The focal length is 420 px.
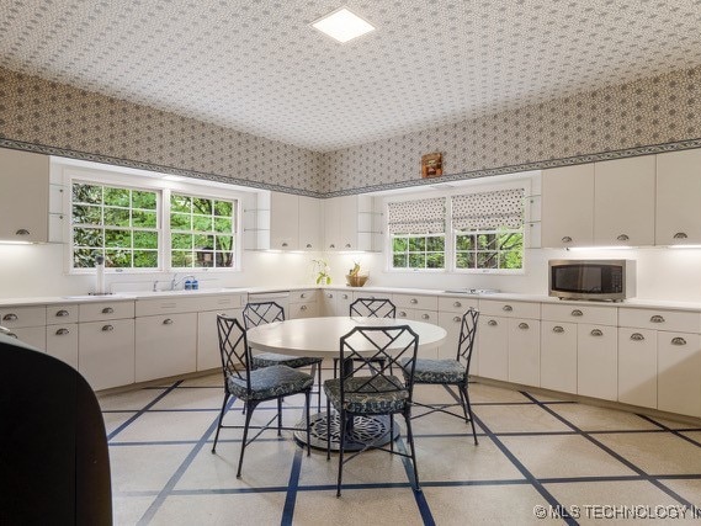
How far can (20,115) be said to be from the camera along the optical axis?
12.2ft

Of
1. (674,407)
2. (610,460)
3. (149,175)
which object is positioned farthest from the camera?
(149,175)

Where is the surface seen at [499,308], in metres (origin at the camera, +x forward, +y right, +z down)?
(4.20, 1.53, 0.47)

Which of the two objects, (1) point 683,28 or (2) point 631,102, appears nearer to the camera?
(1) point 683,28

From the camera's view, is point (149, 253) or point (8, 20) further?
point (149, 253)

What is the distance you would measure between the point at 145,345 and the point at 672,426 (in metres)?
4.71

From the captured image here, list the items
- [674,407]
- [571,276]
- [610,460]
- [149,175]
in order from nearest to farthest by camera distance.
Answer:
[610,460], [674,407], [571,276], [149,175]

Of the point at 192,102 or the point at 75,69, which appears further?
the point at 192,102

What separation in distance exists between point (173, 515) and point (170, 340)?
2.48 m

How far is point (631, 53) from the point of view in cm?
319

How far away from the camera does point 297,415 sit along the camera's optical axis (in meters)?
3.51

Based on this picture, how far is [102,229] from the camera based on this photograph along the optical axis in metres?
4.61

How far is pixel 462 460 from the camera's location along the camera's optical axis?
2689 mm

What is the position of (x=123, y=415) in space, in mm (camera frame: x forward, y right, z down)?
(3515, -1877, 1268)

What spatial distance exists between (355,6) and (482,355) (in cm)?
338

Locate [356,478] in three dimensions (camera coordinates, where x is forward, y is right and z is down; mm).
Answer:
(2488, 39, 1289)

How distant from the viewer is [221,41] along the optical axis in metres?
3.14

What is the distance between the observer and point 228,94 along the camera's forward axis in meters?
4.11

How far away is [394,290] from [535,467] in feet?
9.13

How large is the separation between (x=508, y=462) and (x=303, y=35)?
328 centimetres

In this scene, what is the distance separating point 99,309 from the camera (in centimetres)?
393

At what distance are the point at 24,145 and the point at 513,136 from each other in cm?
468

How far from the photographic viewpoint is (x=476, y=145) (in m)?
4.74
